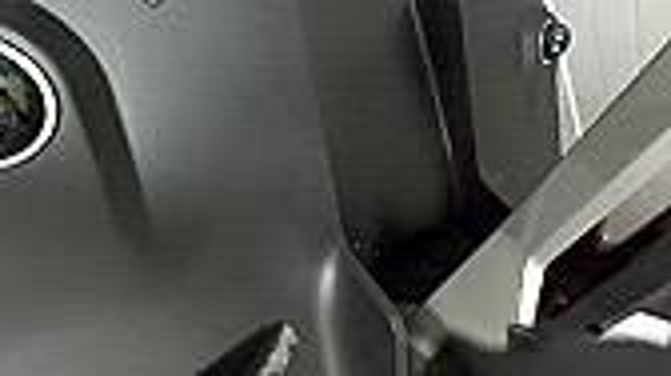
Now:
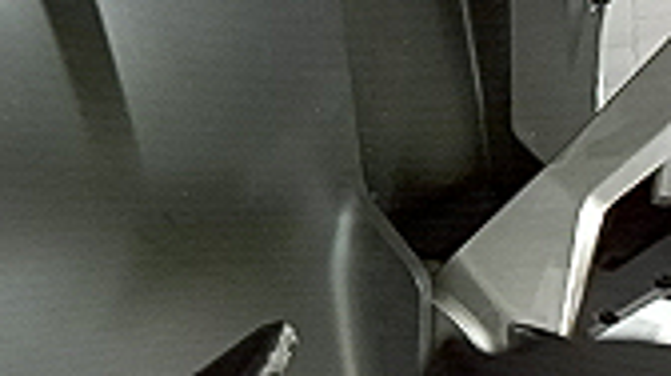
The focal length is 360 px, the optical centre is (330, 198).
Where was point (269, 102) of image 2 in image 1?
[259, 178]
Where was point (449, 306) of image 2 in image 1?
[424, 346]
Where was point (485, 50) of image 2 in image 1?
[449, 108]
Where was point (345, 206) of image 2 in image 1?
[328, 258]
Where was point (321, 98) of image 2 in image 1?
[303, 170]
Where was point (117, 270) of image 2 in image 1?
[136, 328]
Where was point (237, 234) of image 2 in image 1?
[234, 290]
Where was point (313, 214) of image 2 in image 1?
[299, 268]
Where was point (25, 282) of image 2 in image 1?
[63, 343]
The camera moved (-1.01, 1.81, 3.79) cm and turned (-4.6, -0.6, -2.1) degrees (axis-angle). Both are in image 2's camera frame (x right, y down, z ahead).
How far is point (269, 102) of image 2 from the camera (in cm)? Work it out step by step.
In image 1: (259, 178)
Lens distortion: small
With the camera's turn undone = (259, 178) rotated by (4.6, 0.6, 2.1) degrees = (264, 146)
Parallax in y = 146 - 102 = 44 px
Pixels from centre = 146 - 198 = -52 px
Depth = (focal length · move down - pixels from centre · move ahead) / parallax = (360 · 1.81 - (-52) · 3.79) / 44 = (651.6 - (-197.08)) / 44 = 848.68 / 44 = 19.3 cm
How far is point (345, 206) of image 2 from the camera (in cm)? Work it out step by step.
In image 1: (328, 258)
Lens distortion: small
With the camera's turn undone = (328, 258) rotated by (4.6, 0.6, 2.1) degrees = (330, 229)
Parallax in y = 229 - 206 = 23 px
Pixels from centre = 229 - 198 = 31 px
Depth = (focal length · move down - pixels from centre · move ahead) / parallax = (360 · 1.81 - 31 · 3.79) / 23 = (651.6 - 117.49) / 23 = 534.11 / 23 = 23.2 cm
